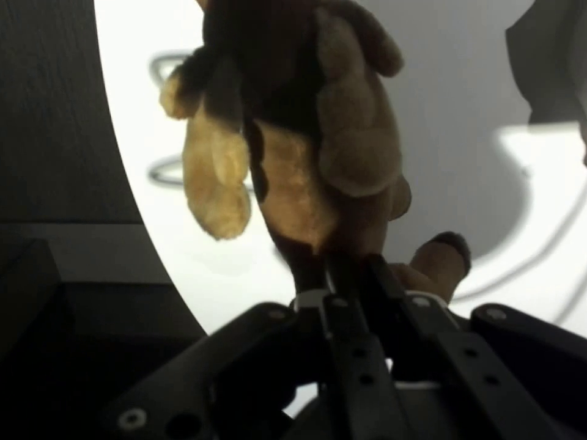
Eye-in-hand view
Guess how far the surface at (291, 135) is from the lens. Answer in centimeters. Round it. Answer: 16
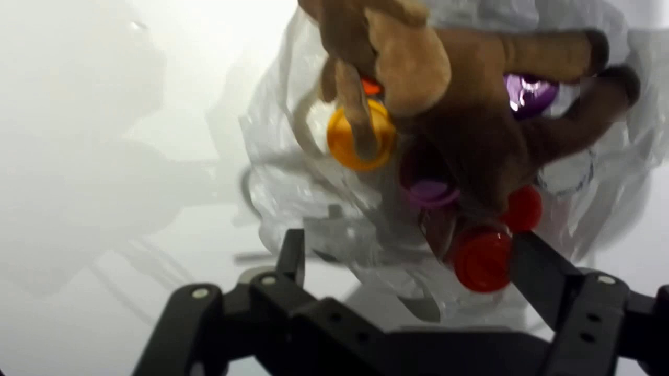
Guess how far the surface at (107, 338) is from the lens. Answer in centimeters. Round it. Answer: 40
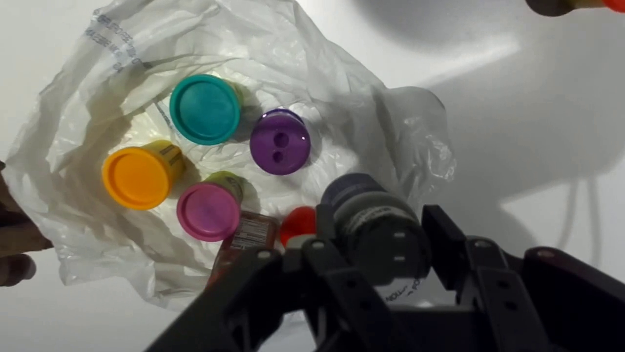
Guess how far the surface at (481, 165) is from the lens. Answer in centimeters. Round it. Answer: 33
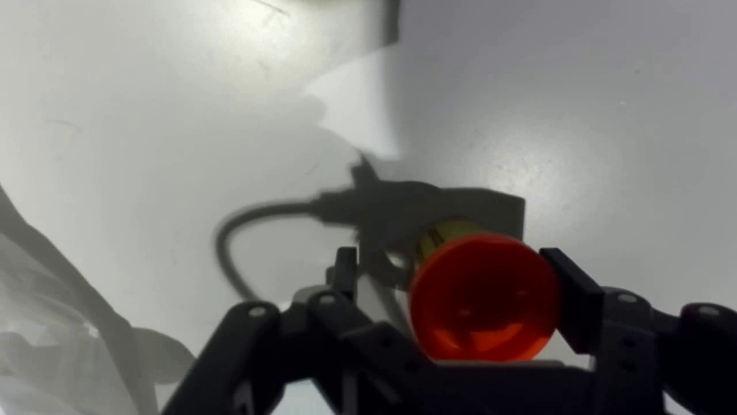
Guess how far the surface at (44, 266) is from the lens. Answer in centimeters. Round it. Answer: 20
